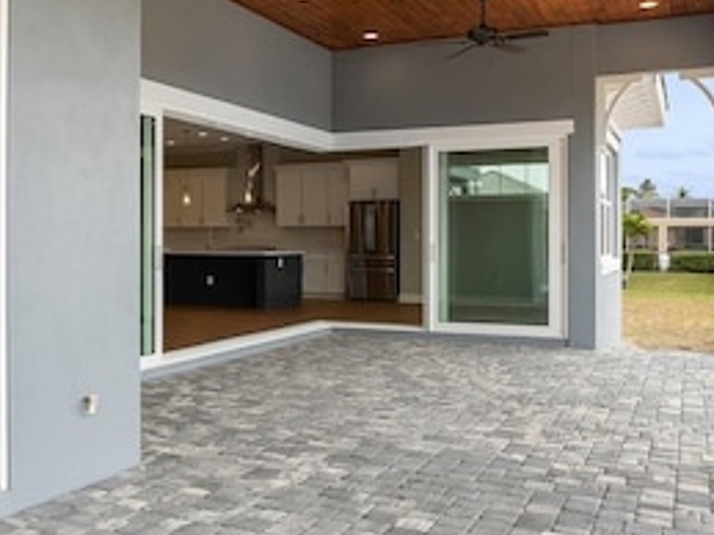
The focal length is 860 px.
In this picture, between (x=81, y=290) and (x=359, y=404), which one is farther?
(x=359, y=404)

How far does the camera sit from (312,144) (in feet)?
32.1

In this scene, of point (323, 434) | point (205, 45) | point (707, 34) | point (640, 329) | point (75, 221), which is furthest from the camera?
point (640, 329)

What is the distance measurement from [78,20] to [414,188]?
10.4m

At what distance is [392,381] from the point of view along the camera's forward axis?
7.00 m

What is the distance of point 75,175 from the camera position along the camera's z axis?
3.70 metres

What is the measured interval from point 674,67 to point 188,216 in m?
8.22

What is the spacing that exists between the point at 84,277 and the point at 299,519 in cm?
141

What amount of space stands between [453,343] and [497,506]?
228 inches

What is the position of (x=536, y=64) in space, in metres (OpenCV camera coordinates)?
(1.86, -2.18, 9.59)

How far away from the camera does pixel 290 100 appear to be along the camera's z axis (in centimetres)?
926

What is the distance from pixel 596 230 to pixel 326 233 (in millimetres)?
6206

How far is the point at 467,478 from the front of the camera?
423cm

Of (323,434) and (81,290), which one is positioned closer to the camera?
(81,290)

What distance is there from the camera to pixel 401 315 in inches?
460

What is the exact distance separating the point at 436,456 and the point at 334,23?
18.3 feet

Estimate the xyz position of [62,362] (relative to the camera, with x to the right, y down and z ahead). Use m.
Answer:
(-1.29, 0.42, 3.62)

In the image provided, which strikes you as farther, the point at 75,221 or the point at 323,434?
the point at 323,434

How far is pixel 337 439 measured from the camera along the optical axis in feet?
16.2

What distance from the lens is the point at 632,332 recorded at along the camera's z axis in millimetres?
12242

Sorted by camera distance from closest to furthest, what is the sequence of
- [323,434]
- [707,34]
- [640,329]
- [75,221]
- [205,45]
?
[75,221], [323,434], [205,45], [707,34], [640,329]

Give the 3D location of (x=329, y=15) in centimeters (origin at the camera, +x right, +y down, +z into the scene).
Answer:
(-31, -252, 858)

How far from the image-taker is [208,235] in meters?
14.7
